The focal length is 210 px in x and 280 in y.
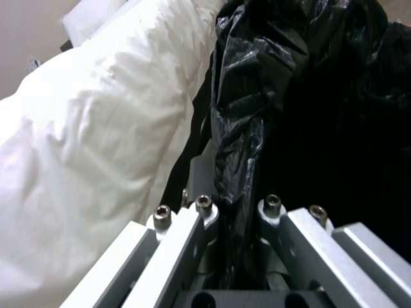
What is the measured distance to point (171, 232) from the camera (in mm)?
85

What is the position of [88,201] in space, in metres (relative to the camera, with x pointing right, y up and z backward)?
(-0.165, -0.052, -0.294)

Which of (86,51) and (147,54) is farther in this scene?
(147,54)

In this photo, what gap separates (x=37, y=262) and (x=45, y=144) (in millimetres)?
111

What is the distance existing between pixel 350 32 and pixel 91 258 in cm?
33.6

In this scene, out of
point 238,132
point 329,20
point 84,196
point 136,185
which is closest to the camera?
point 238,132

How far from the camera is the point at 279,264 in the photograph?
99 mm

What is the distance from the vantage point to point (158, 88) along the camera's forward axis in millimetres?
463

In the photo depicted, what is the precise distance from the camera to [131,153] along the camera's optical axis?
0.379 meters

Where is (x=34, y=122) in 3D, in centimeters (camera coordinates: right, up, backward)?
(-23.0, 3.1, -27.9)

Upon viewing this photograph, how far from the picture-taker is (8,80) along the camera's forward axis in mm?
2025

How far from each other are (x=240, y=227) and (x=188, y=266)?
0.031 metres

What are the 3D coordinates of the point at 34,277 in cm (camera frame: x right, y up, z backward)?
(-18.8, -10.2, -22.7)

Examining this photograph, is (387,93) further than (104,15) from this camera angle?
No

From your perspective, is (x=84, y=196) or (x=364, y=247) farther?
(x=84, y=196)

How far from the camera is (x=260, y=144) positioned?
0.354 feet

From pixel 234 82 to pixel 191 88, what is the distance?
545 mm

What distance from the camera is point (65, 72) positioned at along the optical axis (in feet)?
1.123

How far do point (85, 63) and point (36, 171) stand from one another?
17.4cm

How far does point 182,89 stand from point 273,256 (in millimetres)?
486

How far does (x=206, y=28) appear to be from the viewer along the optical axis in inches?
31.74

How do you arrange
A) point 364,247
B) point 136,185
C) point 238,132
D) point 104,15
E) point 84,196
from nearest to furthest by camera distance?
point 364,247 → point 238,132 → point 84,196 → point 136,185 → point 104,15

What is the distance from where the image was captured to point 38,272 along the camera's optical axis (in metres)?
0.230
